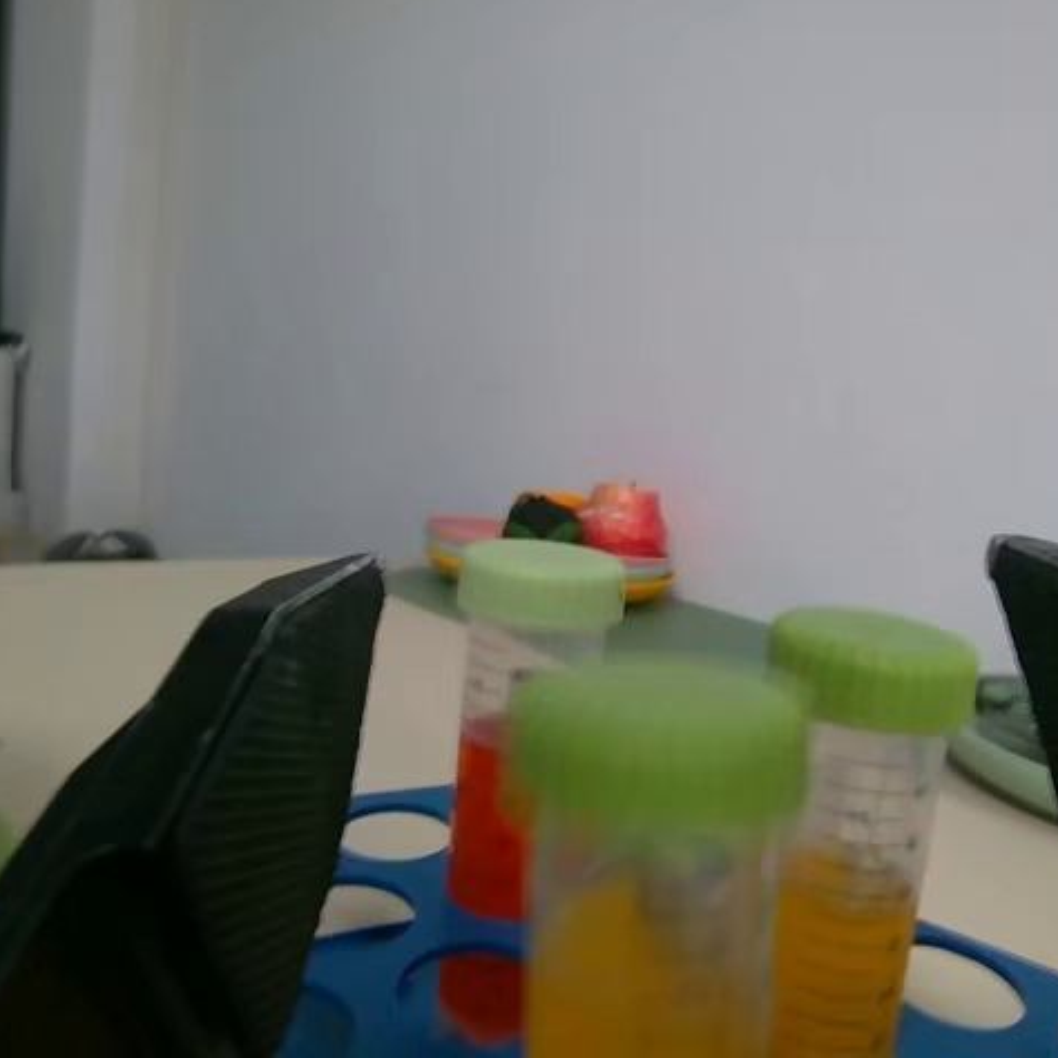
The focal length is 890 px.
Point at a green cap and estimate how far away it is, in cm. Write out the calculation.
Location: (878, 672)
Endpoints: (769, 653), (974, 687)
Size in the image = sqrt((974 - 769)^2 + (687 - 653)^2) = 208 px
Real size: about 3.1 cm
Depth = focal length * real size / size in the image = 890 * 3.1 / 208 = 13.3 cm
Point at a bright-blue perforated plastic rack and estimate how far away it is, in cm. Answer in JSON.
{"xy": [367, 1001], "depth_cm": 14.8}
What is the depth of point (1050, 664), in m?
0.09
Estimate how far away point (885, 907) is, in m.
0.14
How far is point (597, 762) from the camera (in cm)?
9.6
